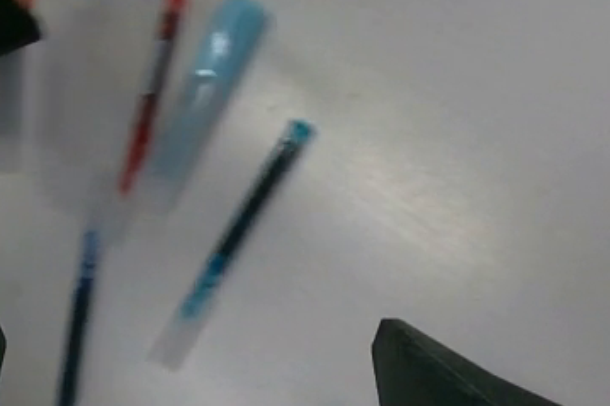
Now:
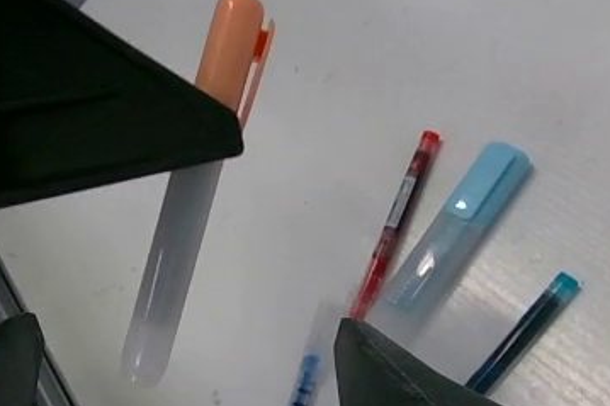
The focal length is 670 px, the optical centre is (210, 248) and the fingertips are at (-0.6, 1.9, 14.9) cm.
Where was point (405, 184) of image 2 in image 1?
[156, 48]
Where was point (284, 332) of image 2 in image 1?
[64, 210]
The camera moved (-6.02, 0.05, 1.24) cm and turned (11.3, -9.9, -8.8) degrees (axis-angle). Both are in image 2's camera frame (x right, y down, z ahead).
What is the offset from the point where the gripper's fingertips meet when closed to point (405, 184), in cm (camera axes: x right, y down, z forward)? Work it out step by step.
Same point in image 1: (156, 48)
Lens distortion: small
With the camera's turn undone = (156, 48) rotated by (-11.3, 9.9, 8.8) degrees = (292, 188)
Disparity in x = 292 - 405 = -113 px
Pixels from centre = 292 - 210 = 82 px
Depth = (focal length * move right - pixels from centre * move ahead) / disparity = (670 * (-6.02) - 82 * 1.24) / (-113) = (-4033.4 - 101.68) / (-113) = -4135.08 / (-113) = 36.6 cm
Right of the camera = (x - centre x) * depth / focal length = (405 - 210) * 36.6 / 670 = 10.7 cm
Down from the camera = (y - centre y) * depth / focal length = (184 - 248) * 36.6 / 670 = -3.5 cm
Offset = (right, down, depth) - fingertips = (10.7, -3.5, 36.6) - (-0.6, 1.9, 14.9) = (11.3, -5.4, 21.7) cm
If I closed now, would that point be between the fingertips? no
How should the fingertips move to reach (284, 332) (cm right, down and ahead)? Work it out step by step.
Same point in image 1: (64, 210)
Lens distortion: small
With the camera's turn undone = (64, 210) rotated by (-11.3, 9.9, 8.8) degrees = (179, 329)
Disparity in x = 179 - 284 = -105 px
Pixels from centre = 179 - 210 = -31 px
Depth = (focal length * move right - pixels from centre * move ahead) / disparity = (670 * (-6.02) - (-31) * 1.24) / (-105) = (-4033.4 - (-38.44)) / (-105) = -3994.96 / (-105) = 38.0 cm
Right of the camera = (x - centre x) * depth / focal length = (284 - 210) * 38.0 / 670 = 4.2 cm
Down from the camera = (y - centre y) * depth / focal length = (332 - 248) * 38.0 / 670 = 4.8 cm
Offset = (right, down, depth) - fingertips = (4.2, 4.8, 38.0) - (-0.6, 1.9, 14.9) = (4.8, 2.9, 23.1) cm
If I closed now, would that point be between the fingertips? no
